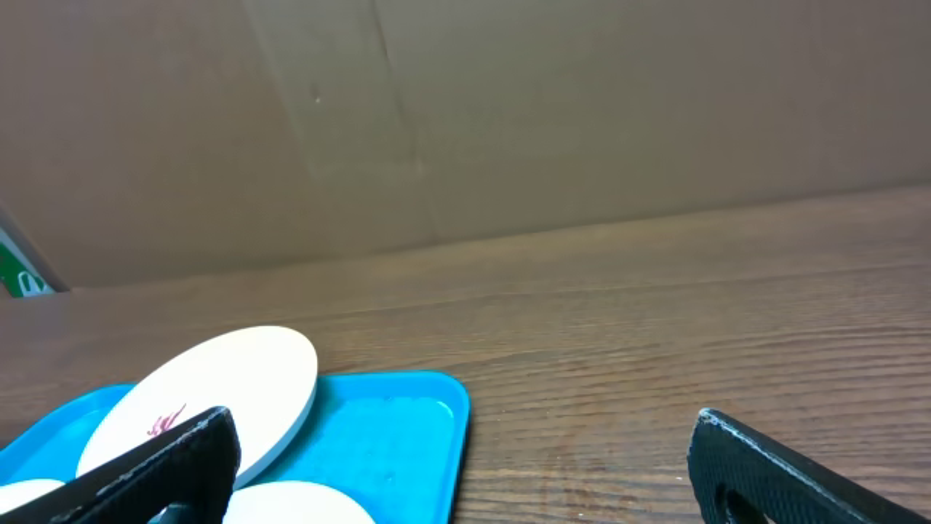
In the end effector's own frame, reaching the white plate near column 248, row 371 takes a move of 7.8 inches left, 8.0 inches down and 10.9 inches forward.
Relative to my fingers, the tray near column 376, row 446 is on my left.
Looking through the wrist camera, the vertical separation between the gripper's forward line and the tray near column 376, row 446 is 7.7 inches down.
